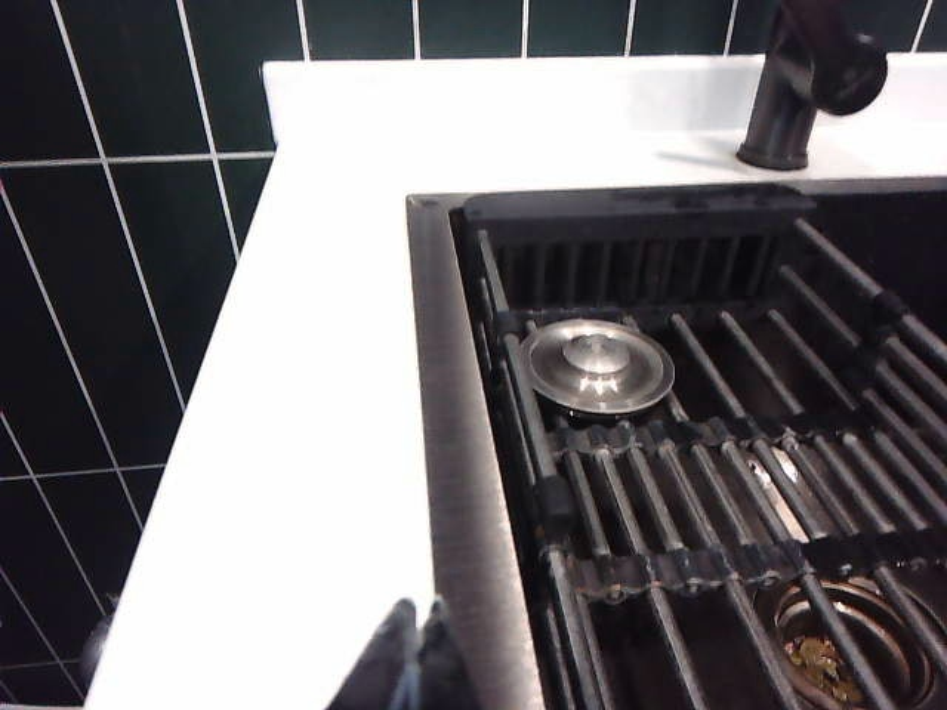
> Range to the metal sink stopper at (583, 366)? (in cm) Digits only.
35.7
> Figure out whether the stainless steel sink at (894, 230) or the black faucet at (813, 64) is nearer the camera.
black faucet
